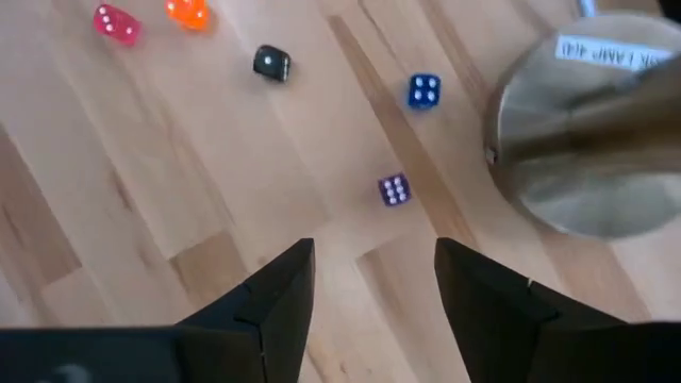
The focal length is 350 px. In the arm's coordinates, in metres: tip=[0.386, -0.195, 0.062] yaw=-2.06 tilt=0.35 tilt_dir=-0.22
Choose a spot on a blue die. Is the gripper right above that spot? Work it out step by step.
Blue die: pixel (424, 83)
Spot straight below the gripper: (382, 224)
Gap right in the picture ≈ 0.019 m
Gap up in the picture ≈ 0.067 m
Picture right, in the arm's axes = (cos(yaw), sin(yaw)) = (cos(-2.06), sin(-2.06)) = (-0.470, -0.883)
Picture up, in the arm's axes = (-sin(yaw), cos(yaw)) = (0.883, -0.470)
Move = gap right · picture right + gap up · picture up = 0.019 · (-0.470, -0.883) + 0.067 · (0.883, -0.470) = (0.050, -0.048) m
Goal = tip + move = (0.386, -0.195) + (0.050, -0.048) = (0.436, -0.243) m
Distance to move = √(0.050² + (-0.048)²) = 0.069 m
Lined up (within 0.02 m)? 0.069 ≥ 0.02, so no
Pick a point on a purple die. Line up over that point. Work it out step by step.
Purple die: pixel (394, 185)
Spot straight below the gripper: (382, 224)
Gap right in the picture ≈ 0.006 m
Gap up in the picture ≈ 0.019 m
Picture right, in the arm's axes = (cos(yaw), sin(yaw)) = (cos(-2.06), sin(-2.06)) = (-0.470, -0.883)
Picture up, in the arm's axes = (-sin(yaw), cos(yaw)) = (0.883, -0.470)
Move = gap right · picture right + gap up · picture up = 0.006 · (-0.470, -0.883) + 0.019 · (0.883, -0.470) = (0.014, -0.014) m
Goal = tip + move = (0.386, -0.195) + (0.014, -0.014) = (0.400, -0.209) m
Distance to move = √(0.014² + (-0.014)²) = 0.01980 m
Lined up already (within 0.02 m)? 0.01980 < 0.02, so yes
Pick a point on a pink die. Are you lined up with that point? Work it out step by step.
Pink die: pixel (117, 25)
Spot straight below the gripper: (382, 224)
Gap right in the picture ≈ -0.128 m
Gap up in the picture ≈ 0.098 m
Picture right, in the arm's axes = (cos(yaw), sin(yaw)) = (cos(-2.06), sin(-2.06)) = (-0.470, -0.883)
Picture up, in the arm's axes = (-sin(yaw), cos(yaw)) = (0.883, -0.470)
Move = gap right · picture right + gap up · picture up = -0.128 · (-0.470, -0.883) + 0.098 · (0.883, -0.470) = (0.147, 0.067) m
Goal = tip + move = (0.386, -0.195) + (0.147, 0.067) = (0.533, -0.128) m
Distance to move = √(0.147² + 0.067²) = 0.162 m
Lined up (within 0.02 m)? 0.162 ≥ 0.02, so no
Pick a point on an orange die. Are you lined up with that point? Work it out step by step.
Orange die: pixel (189, 17)
Spot straight below the gripper: (382, 224)
Gap right in the picture ≈ -0.092 m
Gap up in the picture ≈ 0.101 m
Picture right, in the arm's axes = (cos(yaw), sin(yaw)) = (cos(-2.06), sin(-2.06)) = (-0.470, -0.883)
Picture up, in the arm's axes = (-sin(yaw), cos(yaw)) = (0.883, -0.470)
Move = gap right · picture right + gap up · picture up = -0.092 · (-0.470, -0.883) + 0.101 · (0.883, -0.470) = (0.132, 0.034) m
Goal = tip + move = (0.386, -0.195) + (0.132, 0.034) = (0.518, -0.161) m
Distance to move = √(0.132² + 0.034²) = 0.136 m
Lined up (within 0.02 m)? 0.136 ≥ 0.02, so no
